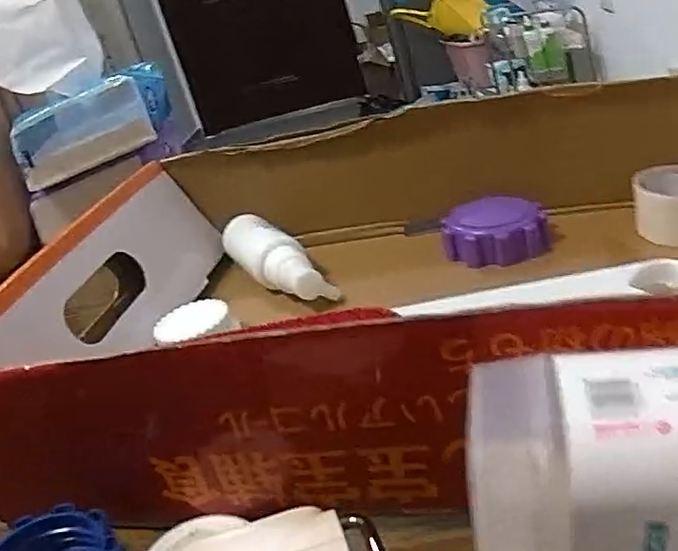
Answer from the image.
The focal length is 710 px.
<question>Nearer to camera: pixel column 393, row 309, or pixel column 599, row 9? Tell me briefly.</question>
<answer>Pixel column 393, row 309 is nearer the lens.</answer>
<question>Estimate the camera's range to pixel column 370, row 377. A rough figure will do. Tell me briefly.</question>
<answer>17 centimeters, roughly.</answer>
<question>Quick sanity check: pixel column 161, row 458 more than 33 centimeters out from the camera? Answer yes or no.</question>
<answer>no</answer>
<question>Need the farther of pixel column 352, row 12 and pixel column 402, row 286 from the camera. Tell me briefly.</question>
<answer>The more distant is pixel column 352, row 12.</answer>
<question>Please determine how far apart pixel column 402, row 286 and pixel column 393, row 309 are. A rough figure will do. Tell me briefly.</question>
<answer>About 2 centimeters apart.</answer>
<question>Work out how far pixel column 333, row 49 is from the camera's viewpoint. A rough figure will do. Tell me briefly.</question>
<answer>Estimated at 453 centimeters.</answer>
<question>How far is it from pixel column 161, row 458 over to pixel column 333, row 49? A rough figure will do. Tell me briefly.</question>
<answer>Around 460 centimeters, point to point.</answer>
